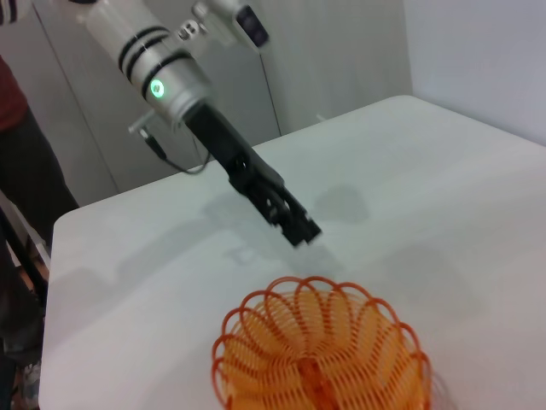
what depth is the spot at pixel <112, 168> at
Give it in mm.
2056
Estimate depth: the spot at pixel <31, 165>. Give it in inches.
50.0
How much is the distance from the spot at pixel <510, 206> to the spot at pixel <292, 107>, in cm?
126.8
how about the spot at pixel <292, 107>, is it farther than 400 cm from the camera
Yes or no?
no
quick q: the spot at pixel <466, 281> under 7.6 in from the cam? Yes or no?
no
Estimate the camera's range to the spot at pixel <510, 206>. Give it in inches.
21.2
